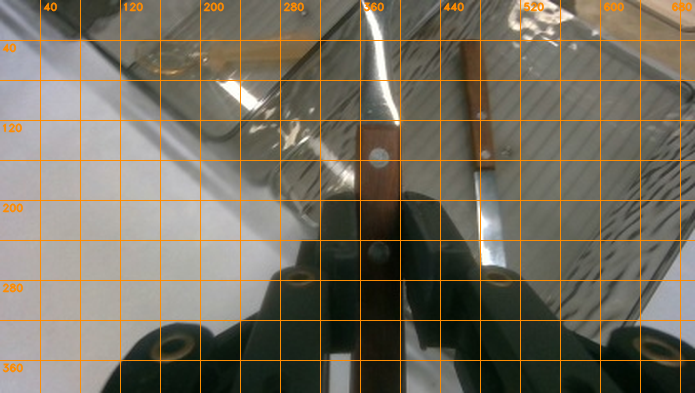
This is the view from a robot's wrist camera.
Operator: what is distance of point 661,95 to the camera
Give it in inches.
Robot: 9.9 inches
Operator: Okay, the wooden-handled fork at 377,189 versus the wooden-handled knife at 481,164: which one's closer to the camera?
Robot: The wooden-handled fork
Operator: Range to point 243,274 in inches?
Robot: 8.9 inches
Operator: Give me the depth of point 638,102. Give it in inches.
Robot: 9.9 inches
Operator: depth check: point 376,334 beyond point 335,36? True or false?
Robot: False
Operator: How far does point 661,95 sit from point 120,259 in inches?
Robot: 15.3 inches
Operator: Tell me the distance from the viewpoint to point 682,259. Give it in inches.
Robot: 8.8 inches
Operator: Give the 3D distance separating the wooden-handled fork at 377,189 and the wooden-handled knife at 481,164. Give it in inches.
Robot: 6.4 inches
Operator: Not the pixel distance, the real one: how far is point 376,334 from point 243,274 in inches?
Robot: 6.3 inches
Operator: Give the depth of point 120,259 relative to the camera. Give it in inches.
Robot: 9.2 inches
